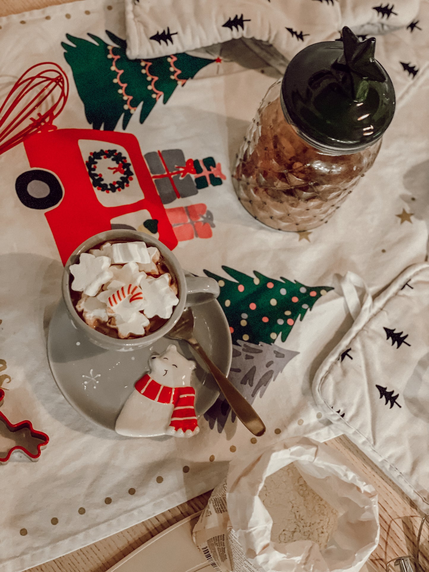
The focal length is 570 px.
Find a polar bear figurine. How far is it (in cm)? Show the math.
Pixel: (162, 399)
Endpoints: (141, 436), (183, 357)
Apparent span = sqrt((183 - 141)^2 + (436 - 357)^2) = 89 px
Physical span: about 7.4 cm
Depth = focal length * physical span / apparent span = 570 * 7.4 / 89 = 47.4 cm
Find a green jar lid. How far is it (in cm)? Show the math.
Pixel: (338, 94)
Endpoints: (324, 42), (353, 151)
Apparent span = sqrt((353 - 324)^2 + (151 - 42)^2) = 113 px
Physical span: about 8.3 cm
Depth = focal length * physical span / apparent span = 570 * 8.3 / 113 = 41.9 cm
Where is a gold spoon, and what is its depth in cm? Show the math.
Pixel: (218, 376)
Endpoints: (178, 320), (261, 435)
Apparent span = sqrt((261 - 178)^2 + (435 - 320)^2) = 142 px
Physical span: about 11.9 cm
Depth = focal length * physical span / apparent span = 570 * 11.9 / 142 = 47.8 cm
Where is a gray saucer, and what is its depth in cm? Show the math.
Pixel: (123, 370)
Endpoints: (52, 373), (231, 351)
Apparent span = sqrt((231 - 52)^2 + (373 - 351)^2) = 180 px
Physical span: about 15.0 cm
Depth = focal length * physical span / apparent span = 570 * 15.0 / 180 = 47.5 cm
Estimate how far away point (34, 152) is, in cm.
53.3
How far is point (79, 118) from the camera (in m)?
0.553
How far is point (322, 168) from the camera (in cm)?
47.8
